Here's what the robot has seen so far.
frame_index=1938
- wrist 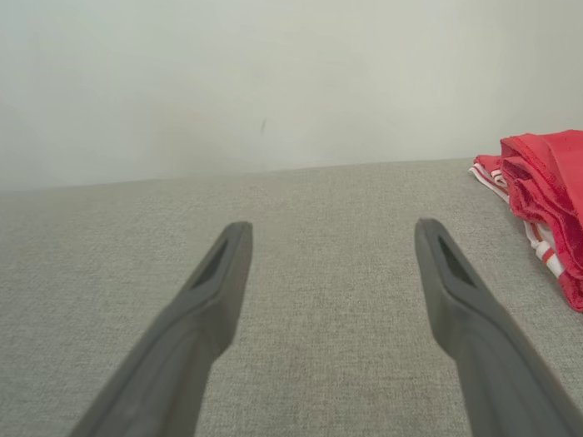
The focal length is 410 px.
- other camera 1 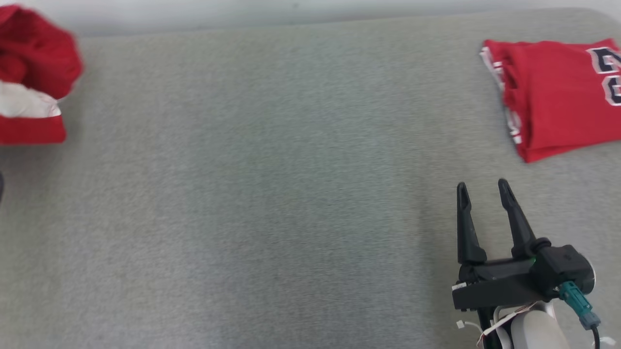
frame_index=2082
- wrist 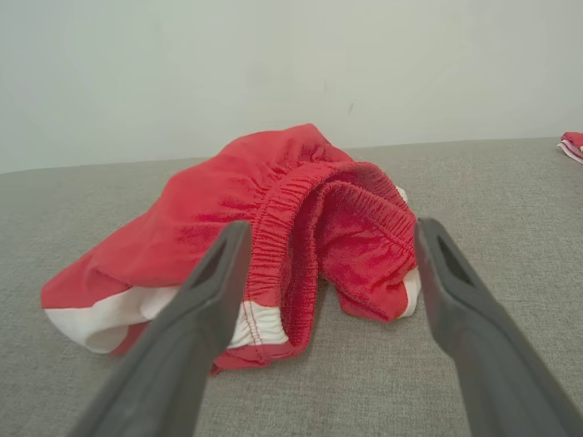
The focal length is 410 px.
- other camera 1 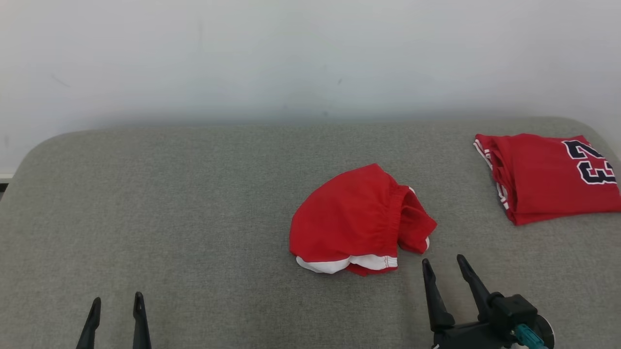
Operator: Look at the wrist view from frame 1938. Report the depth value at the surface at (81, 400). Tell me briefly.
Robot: The camera is separated from the surface at (81, 400) by 19.4 centimetres.
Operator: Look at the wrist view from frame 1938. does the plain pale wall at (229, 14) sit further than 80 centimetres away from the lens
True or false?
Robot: false
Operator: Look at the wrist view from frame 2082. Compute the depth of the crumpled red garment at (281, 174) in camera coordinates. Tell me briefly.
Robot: Measured from the camera, the crumpled red garment at (281, 174) is 21.6 centimetres away.
